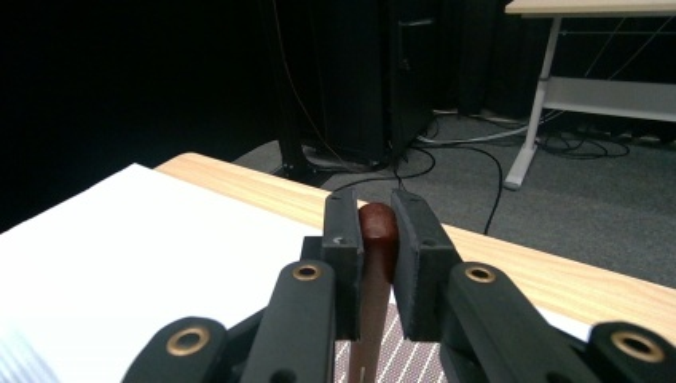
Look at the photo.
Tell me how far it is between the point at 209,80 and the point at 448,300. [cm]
144.9 centimetres
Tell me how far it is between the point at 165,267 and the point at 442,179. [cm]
150.2 centimetres
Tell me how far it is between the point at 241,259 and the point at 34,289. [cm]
23.3 centimetres
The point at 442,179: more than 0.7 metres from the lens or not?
Yes
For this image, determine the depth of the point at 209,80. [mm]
1344 millimetres
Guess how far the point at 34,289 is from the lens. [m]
0.382 metres
